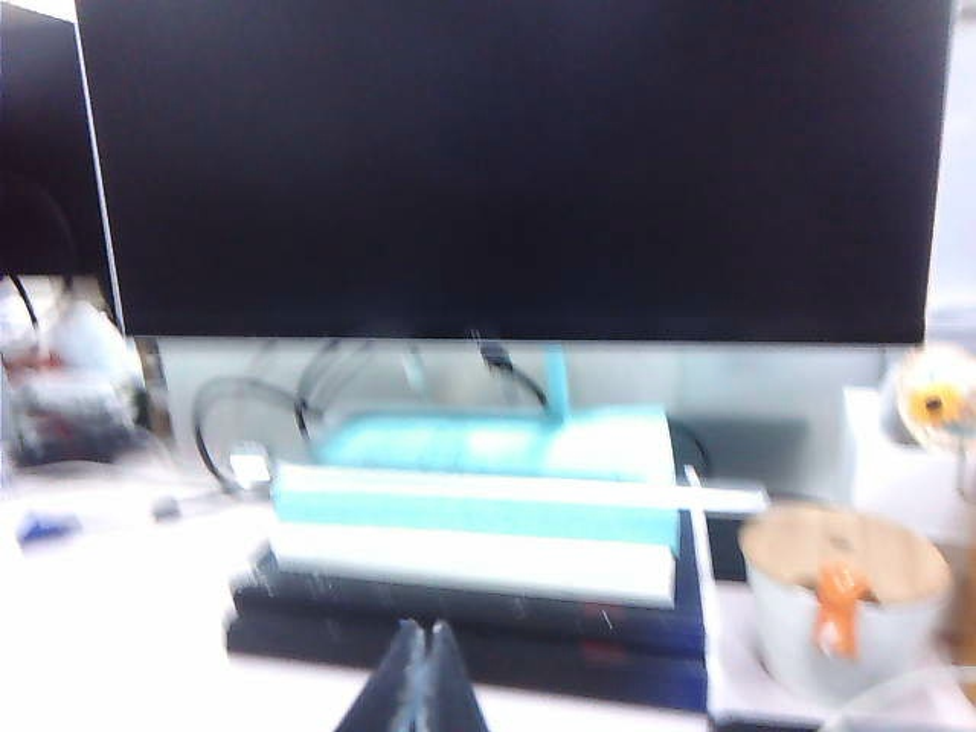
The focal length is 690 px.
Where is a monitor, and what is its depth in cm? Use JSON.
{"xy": [382, 168], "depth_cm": 44.7}
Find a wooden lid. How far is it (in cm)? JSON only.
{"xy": [795, 537], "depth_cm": 40.0}
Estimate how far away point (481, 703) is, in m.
0.391
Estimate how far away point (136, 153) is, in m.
0.471
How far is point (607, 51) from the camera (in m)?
0.408
